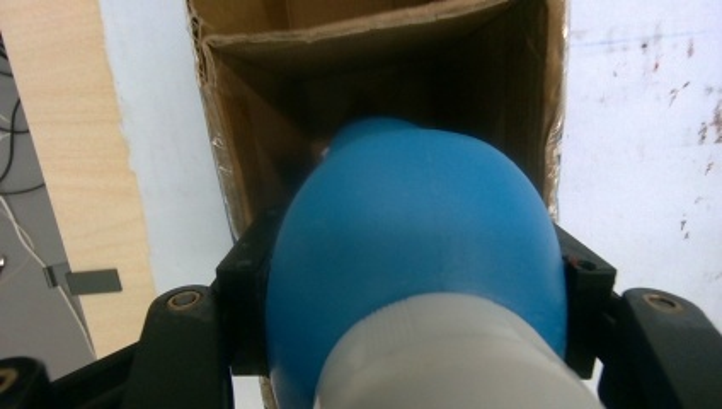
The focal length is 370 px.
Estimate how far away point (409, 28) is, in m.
0.108
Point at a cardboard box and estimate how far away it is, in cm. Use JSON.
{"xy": [450, 63], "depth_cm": 20.7}
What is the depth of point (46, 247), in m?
1.037
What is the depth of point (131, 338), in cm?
33.5
